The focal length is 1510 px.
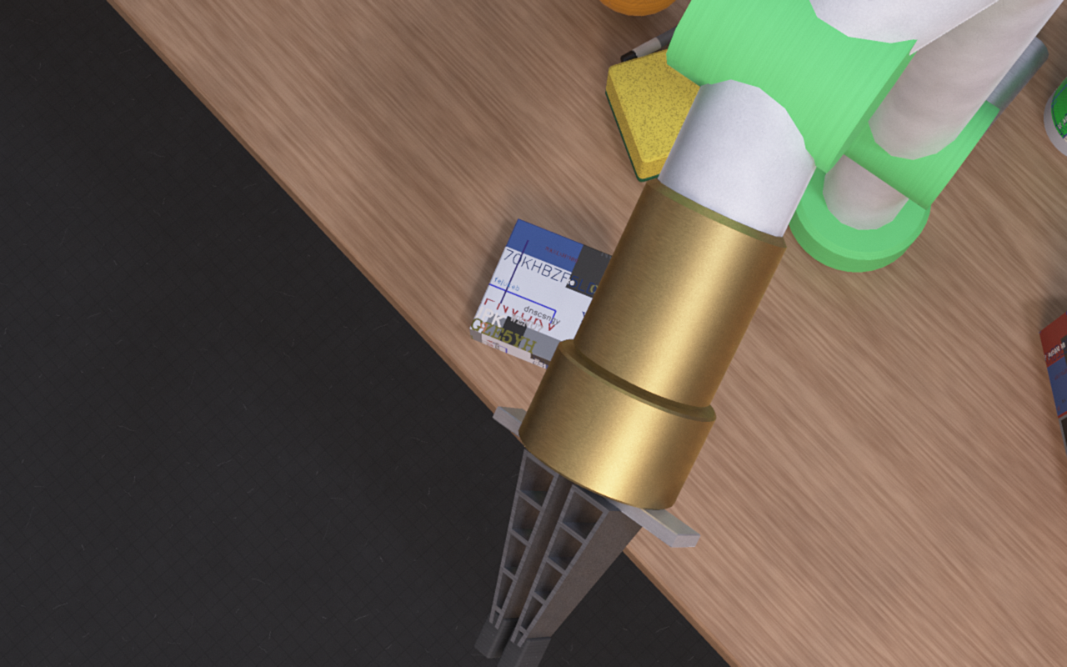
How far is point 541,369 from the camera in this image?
0.987 m

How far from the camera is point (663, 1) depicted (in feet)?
3.320

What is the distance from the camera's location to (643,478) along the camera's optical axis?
22.93 inches

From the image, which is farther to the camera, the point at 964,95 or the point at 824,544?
the point at 824,544

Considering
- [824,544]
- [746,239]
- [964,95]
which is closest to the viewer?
[746,239]

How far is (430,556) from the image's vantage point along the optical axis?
6.216 feet

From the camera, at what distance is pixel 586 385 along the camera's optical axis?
0.579 metres

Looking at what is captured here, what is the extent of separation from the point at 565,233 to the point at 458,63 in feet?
0.470

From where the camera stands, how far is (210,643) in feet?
6.113

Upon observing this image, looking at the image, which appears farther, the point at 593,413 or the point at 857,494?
the point at 857,494

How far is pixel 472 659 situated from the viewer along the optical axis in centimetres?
186.3

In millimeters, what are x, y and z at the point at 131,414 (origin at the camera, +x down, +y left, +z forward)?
(104, 517, 1935)

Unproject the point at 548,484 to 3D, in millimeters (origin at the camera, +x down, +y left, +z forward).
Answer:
(64, -7, 634)

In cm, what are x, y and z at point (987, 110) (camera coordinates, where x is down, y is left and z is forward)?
(-12.5, -25.5, 84.7)

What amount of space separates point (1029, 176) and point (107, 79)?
139.6 centimetres

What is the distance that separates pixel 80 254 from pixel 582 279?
119.5 cm

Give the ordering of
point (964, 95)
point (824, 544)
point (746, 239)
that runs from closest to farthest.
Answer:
point (746, 239), point (964, 95), point (824, 544)

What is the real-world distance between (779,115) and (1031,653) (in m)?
0.528

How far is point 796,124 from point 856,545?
468 millimetres

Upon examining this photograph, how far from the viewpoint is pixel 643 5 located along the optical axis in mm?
1010

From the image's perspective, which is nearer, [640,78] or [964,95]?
[964,95]

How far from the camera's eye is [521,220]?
3.229 feet

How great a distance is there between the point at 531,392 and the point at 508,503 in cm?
94.8
